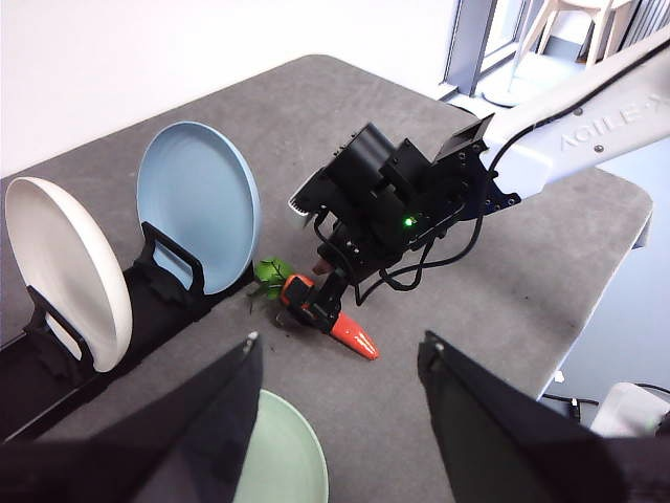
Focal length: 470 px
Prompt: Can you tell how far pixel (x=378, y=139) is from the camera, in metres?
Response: 0.415 m

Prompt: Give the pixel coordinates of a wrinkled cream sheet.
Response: No wrinkled cream sheet visible

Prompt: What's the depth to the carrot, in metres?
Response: 0.554 m

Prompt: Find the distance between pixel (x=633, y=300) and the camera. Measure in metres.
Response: 1.712 m

